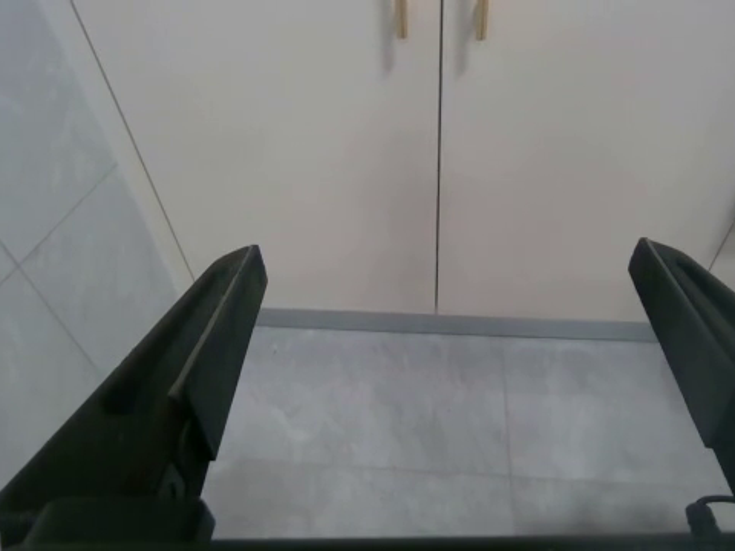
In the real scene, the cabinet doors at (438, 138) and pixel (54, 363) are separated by fifty-five centimetres, point to point.
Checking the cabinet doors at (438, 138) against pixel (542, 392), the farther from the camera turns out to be pixel (542, 392).
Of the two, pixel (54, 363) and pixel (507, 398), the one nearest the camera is pixel (54, 363).
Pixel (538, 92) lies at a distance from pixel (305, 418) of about sixty-six centimetres.
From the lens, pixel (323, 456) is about eighty-five centimetres away.
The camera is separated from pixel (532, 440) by eighty-three centimetres.
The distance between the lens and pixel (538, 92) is fifty-nine centimetres.
